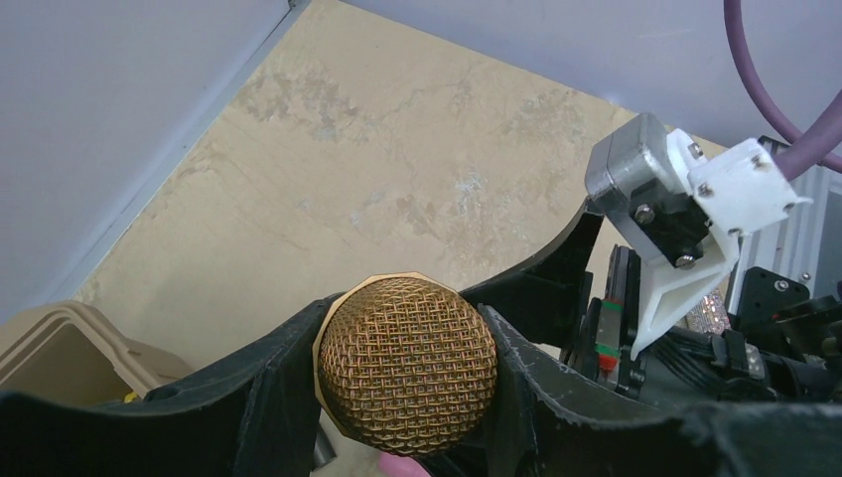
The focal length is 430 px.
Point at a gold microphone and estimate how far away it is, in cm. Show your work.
Position in the image: (404, 352)
Edge pixels: (369, 445), (441, 285)
Size in pixels = √((441 - 369)² + (445 - 285)²) = 175 px
True size ≈ 4.6 cm
Depth = focal length · true size / size in pixels = 430 · 4.6 / 175 = 11.3 cm
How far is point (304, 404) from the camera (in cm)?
11.3
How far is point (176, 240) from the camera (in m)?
0.525
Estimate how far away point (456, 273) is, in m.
0.518
